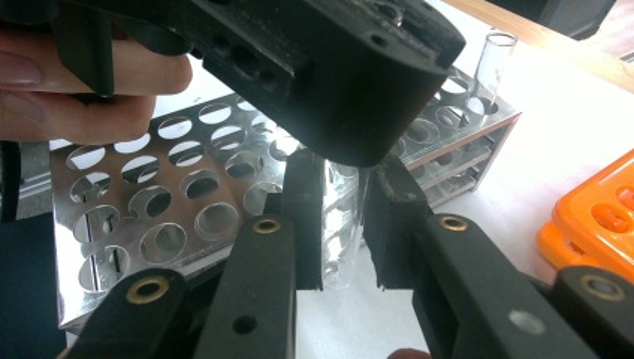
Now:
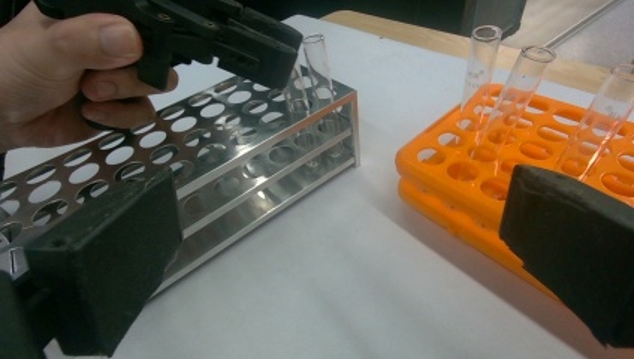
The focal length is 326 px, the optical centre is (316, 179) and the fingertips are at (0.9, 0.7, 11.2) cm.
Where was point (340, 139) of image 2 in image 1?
[476, 162]
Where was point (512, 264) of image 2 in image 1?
out of view
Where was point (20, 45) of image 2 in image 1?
out of view
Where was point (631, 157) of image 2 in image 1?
out of view
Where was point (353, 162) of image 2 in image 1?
[473, 185]
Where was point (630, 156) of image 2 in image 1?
out of view
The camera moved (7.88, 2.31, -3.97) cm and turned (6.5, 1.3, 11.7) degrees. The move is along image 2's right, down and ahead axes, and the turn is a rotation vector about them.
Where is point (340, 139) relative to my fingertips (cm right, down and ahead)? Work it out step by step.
Same point in image 1: (476, 162)
Lens distortion: small
Without the rotation = (476, 162) rotated by (-6.5, -1.3, -11.7) degrees = (463, 168)
Parallax in x = 463 - 340 = 123 px
Pixels from centre = 463 - 316 = 147 px
Depth = (focal length * move right - pixels from centre * move ahead) / parallax = (326 * 7.88 - 147 * (-3.97)) / 123 = (2568.88 - (-583.59)) / 123 = 3152.47 / 123 = 25.6 cm
Right of the camera = (x - centre x) * depth / focal length = (340 - 316) * 25.6 / 326 = 1.9 cm
Down from the camera = (y - centre y) * depth / focal length = (139 - 179) * 25.6 / 326 = -3.1 cm
From the fingertips = (right, down, depth) - fingertips = (1.9, -3.1, 25.6) - (0.9, 0.7, 11.2) = (1.0, -3.8, 14.4) cm
Between the fingers? no
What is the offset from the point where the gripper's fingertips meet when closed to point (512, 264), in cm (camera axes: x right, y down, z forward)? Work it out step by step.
Same point in image 1: out of view, so can't triangulate
Estimated depth ≈ 18.4 cm
Right of the camera = (x - centre x) * depth / focal length = (512 - 316) * 18.4 / 326 = 11.1 cm
Down from the camera = (y - centre y) * depth / focal length = (264 - 179) * 18.4 / 326 = 4.8 cm
From the fingertips = (right, down, depth) - fingertips = (11.1, 4.8, 18.4) - (0.9, 0.7, 11.2) = (10.2, 4.1, 7.2) cm
Between the fingers? no
